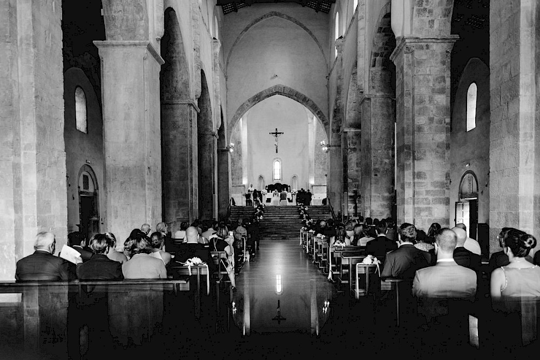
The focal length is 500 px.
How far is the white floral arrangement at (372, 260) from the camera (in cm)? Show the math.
Edge pixels: (362, 261), (380, 262)
True size ≈ 26.7 cm
Size in the image = sqrt((380 - 362)^2 + (262 - 261)^2) = 18 px
Distance from the camera = focal length * true size / size in the image = 500 * 26.7 / 18 = 741.7 cm
